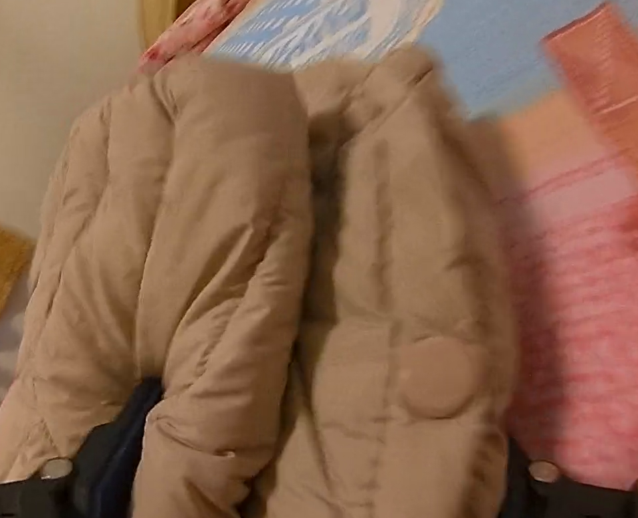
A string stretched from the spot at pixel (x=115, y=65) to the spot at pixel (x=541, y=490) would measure 2.418 m.
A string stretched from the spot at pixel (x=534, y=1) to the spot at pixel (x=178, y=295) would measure 0.248 m.
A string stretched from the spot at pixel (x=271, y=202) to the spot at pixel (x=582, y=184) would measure 0.109 m.
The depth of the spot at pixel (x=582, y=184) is 0.123 m.
